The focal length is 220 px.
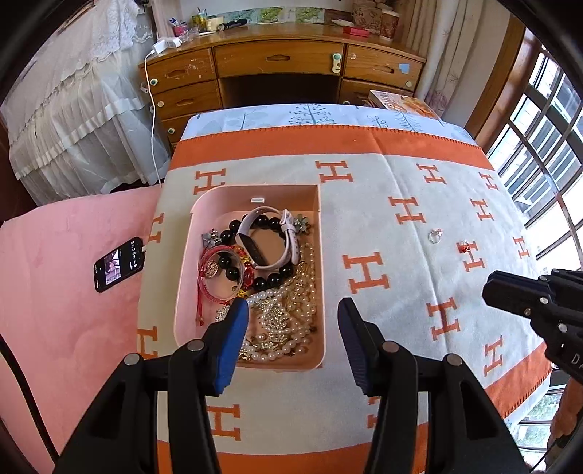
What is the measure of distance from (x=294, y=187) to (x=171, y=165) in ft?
0.735

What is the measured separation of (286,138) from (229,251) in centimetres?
21.7

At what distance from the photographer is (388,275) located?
9.20 inches

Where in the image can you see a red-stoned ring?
(464, 247)

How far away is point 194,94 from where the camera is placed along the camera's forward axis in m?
0.742

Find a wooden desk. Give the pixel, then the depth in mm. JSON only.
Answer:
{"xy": [277, 58], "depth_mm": 628}

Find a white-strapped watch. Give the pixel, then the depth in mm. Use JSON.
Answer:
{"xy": [292, 237], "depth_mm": 210}

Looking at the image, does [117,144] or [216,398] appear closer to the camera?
[216,398]

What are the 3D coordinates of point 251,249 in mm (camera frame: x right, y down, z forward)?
(-39, 2, 227)

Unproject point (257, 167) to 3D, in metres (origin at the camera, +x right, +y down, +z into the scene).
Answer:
(-0.046, -0.112, 0.301)

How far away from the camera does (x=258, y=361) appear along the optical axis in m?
0.188

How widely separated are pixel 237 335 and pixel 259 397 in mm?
139

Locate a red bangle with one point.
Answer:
(204, 288)

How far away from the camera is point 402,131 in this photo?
1.146ft

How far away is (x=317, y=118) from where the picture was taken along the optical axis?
360mm

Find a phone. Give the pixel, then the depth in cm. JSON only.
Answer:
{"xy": [118, 264], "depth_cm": 38.0}

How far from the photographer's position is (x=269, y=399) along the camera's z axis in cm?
18.0

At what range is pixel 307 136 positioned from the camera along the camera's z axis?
0.331 meters

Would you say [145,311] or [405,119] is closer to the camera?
[145,311]

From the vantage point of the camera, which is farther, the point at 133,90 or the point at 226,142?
the point at 133,90

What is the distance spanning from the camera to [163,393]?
0.175m

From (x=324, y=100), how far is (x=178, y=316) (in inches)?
39.09

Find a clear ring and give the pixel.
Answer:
(434, 235)
